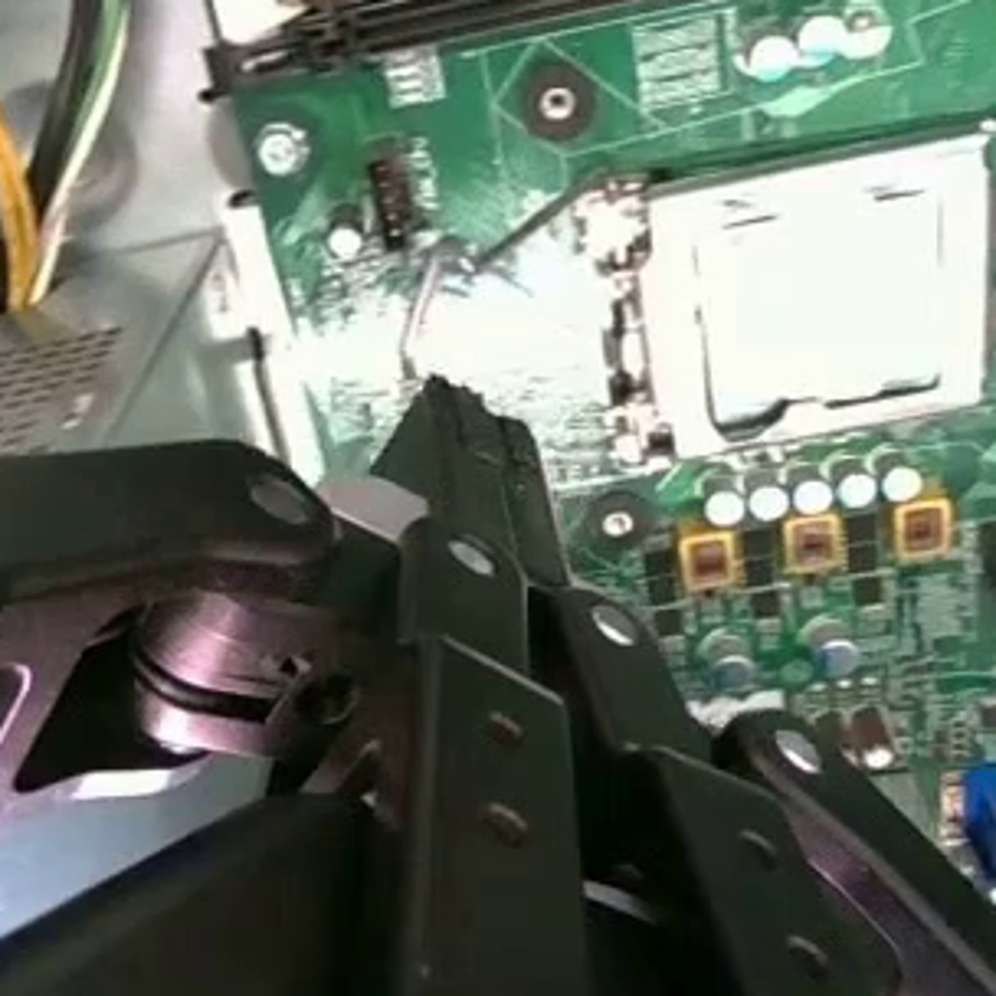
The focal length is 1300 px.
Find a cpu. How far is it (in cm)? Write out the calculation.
Position in the image: (833, 289)
Opposite edges: (651, 328), (990, 267)
Span in pixels = sqrt((990 - 651)**2 + (328 - 267)**2) = 344 px
True span ~ 5.3 cm
Depth = focal length * true span / span in pixels = 1300 * 5.3 / 344 = 20.0 cm
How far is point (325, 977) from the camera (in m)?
0.074
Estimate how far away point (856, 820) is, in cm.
11.4
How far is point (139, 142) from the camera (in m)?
0.216
